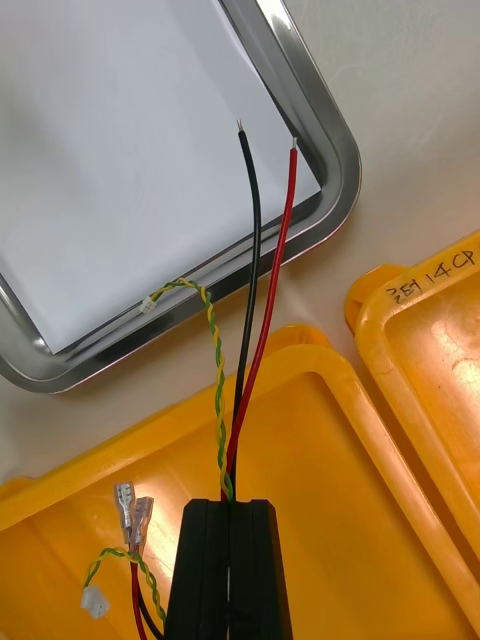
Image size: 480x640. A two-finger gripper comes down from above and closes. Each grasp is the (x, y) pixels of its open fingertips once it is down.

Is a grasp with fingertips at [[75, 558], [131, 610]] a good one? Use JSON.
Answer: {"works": true}

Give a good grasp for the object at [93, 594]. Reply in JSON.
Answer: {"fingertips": [[77, 583], [120, 601]]}

